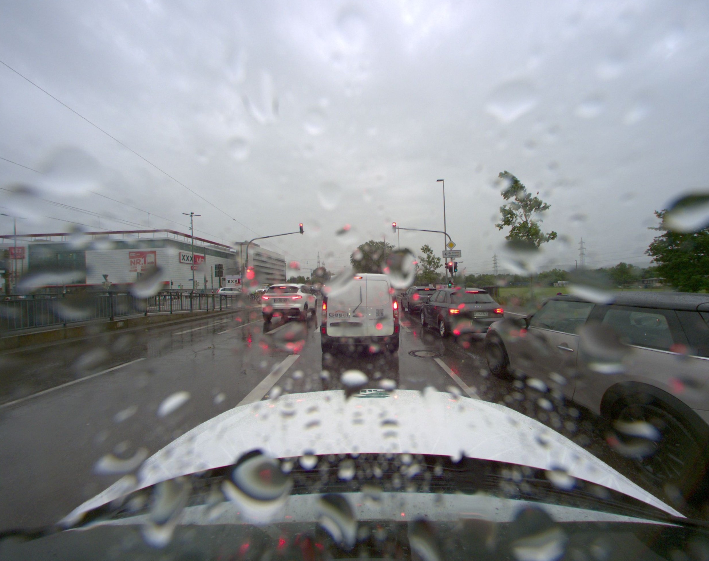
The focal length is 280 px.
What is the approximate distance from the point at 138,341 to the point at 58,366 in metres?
2.48

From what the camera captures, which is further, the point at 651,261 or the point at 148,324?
the point at 651,261

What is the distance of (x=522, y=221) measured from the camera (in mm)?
16680

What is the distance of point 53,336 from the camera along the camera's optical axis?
7.64 metres

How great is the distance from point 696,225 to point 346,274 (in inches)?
1707

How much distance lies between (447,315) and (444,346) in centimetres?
83

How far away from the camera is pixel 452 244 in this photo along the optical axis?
2288cm

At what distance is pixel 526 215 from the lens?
1655 centimetres

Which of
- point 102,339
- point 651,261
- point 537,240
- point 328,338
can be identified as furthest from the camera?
point 651,261

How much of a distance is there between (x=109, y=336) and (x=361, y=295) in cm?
822

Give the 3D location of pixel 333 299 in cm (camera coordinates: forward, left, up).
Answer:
(594, 42, -41)

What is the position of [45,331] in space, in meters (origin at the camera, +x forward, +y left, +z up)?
(7.49, 8.03, -1.31)

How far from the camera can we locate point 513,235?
657 inches

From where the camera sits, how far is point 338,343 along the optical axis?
5.81 m

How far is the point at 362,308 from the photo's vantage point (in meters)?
5.87

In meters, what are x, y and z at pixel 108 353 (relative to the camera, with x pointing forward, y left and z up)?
(9.22, 7.92, -2.32)

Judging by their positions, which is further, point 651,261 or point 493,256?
point 651,261

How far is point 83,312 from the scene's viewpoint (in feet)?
28.3

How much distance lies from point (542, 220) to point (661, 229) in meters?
26.3

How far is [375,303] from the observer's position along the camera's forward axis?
5899mm

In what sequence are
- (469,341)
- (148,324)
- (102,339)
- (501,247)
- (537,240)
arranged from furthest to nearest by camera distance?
(501,247) → (537,240) → (148,324) → (102,339) → (469,341)

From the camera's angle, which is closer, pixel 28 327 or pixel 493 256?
pixel 28 327

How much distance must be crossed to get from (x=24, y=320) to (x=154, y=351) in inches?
179
